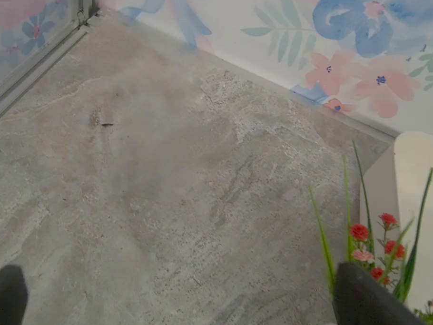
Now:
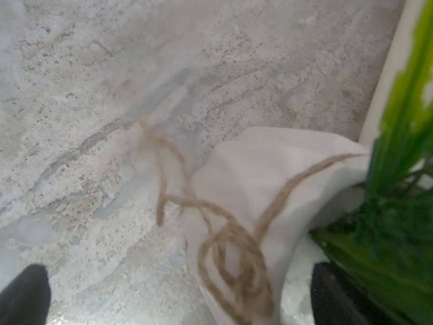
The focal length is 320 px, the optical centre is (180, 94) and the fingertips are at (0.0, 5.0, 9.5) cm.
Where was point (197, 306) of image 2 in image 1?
out of view
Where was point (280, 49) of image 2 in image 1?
[293, 283]
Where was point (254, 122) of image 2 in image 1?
out of view
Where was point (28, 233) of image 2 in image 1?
out of view
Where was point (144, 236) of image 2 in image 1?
out of view
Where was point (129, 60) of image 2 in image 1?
[209, 289]
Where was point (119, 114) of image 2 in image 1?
[206, 324]
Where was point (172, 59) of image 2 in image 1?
[233, 288]
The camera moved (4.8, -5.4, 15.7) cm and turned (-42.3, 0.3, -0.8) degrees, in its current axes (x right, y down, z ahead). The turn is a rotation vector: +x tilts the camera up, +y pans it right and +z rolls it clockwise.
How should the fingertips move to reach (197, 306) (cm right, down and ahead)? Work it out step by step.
Same point in image 1: out of view, so can't triangulate
Depth by eye ≈ 16.3 cm
Right of the camera ≈ 0.9 cm
Down from the camera ≈ 10.1 cm
Offset = (right, down, depth) - fingertips = (0.9, 10.1, 16.3) - (0.0, 5.0, 9.5) = (0.9, 5.1, 6.8) cm
Is that point where the fingertips would close? no
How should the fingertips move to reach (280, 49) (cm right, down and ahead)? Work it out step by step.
Same point in image 1: (293, 283)
Lens distortion: small, but non-square pixels can throw off triangulation
Depth by eye ≈ 17.5 cm
Right of the camera ≈ 5.5 cm
Down from the camera ≈ -2.3 cm
Offset = (right, down, depth) - fingertips = (5.5, -2.3, 17.5) - (0.0, 5.0, 9.5) = (5.5, -7.3, 8.0) cm
Is that point where the fingertips would close? no
